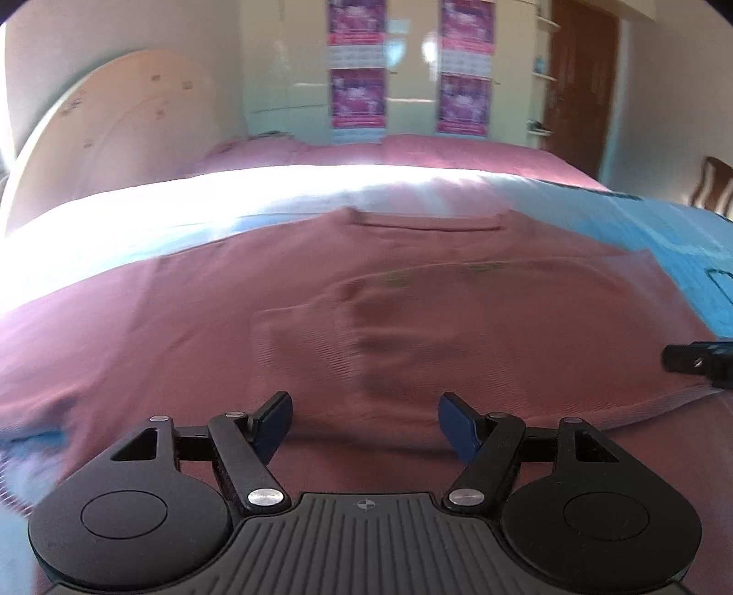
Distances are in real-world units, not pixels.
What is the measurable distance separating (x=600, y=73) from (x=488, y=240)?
370.3cm

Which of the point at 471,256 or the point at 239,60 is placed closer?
the point at 471,256

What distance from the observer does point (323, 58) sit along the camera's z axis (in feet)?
5.914

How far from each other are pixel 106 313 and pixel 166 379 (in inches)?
3.43

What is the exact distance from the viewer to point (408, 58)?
184.2cm

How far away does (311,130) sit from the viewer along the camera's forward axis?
2.127 m

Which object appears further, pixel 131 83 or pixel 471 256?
pixel 131 83

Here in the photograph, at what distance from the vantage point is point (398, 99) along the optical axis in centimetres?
203.9

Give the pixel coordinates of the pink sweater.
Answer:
[412, 311]

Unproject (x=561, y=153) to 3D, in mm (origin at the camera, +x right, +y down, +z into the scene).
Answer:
(1882, -1608, 2661)

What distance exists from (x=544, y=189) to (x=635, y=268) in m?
0.165

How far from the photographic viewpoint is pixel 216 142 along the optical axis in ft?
5.053

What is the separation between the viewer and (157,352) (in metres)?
0.150

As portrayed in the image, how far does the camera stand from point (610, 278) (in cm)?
20.3

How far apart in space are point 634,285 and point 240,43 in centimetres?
257.6

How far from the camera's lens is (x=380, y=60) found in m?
1.840

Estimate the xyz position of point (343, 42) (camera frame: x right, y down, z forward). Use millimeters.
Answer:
(-175, -1852, 1736)

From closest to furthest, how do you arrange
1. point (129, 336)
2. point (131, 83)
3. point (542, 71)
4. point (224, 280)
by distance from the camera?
1. point (129, 336)
2. point (224, 280)
3. point (131, 83)
4. point (542, 71)
